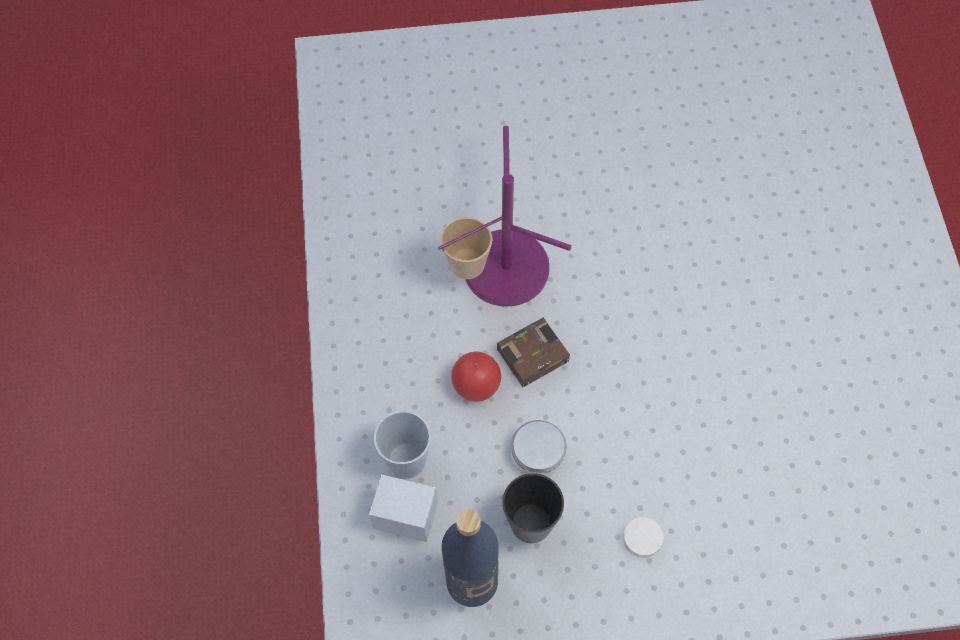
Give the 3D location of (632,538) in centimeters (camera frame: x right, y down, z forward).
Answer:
(22.6, 32.3, 174.3)

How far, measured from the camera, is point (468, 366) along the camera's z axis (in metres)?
1.811

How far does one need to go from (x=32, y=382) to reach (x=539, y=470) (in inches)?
65.04

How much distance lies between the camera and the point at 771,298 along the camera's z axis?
193.9cm

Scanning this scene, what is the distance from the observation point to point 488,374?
1.809m

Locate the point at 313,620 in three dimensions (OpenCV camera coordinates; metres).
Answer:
(-0.373, 0.674, 2.643)

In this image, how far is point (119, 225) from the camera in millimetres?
3114

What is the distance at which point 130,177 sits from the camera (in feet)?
10.438

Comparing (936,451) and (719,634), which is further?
(936,451)

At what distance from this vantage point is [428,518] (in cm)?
171.6

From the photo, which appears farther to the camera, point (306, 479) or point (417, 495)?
point (306, 479)

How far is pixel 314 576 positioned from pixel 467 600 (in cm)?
108.4

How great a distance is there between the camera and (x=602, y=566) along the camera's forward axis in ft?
5.714

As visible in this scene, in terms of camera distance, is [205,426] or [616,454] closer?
[616,454]

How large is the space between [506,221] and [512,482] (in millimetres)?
404

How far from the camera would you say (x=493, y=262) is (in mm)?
1959

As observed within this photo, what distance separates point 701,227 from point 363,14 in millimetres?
1755

